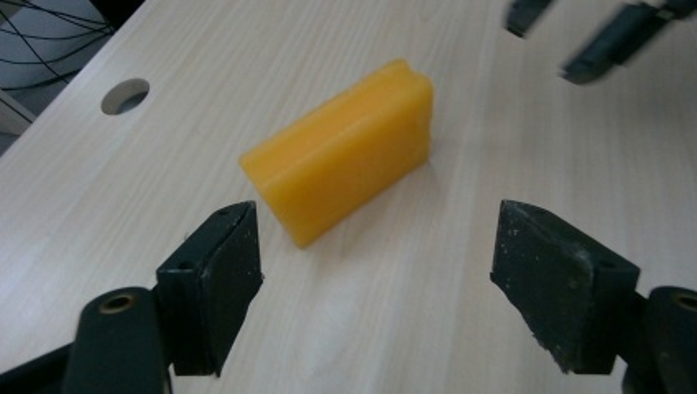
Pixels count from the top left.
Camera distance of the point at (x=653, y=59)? 27 cm.
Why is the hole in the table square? The hole in the table is actually round, not square.
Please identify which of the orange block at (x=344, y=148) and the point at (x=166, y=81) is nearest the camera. The orange block at (x=344, y=148).
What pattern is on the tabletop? Light wood grain
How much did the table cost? Can't tell from the photo
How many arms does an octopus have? An octopus has eight arms.
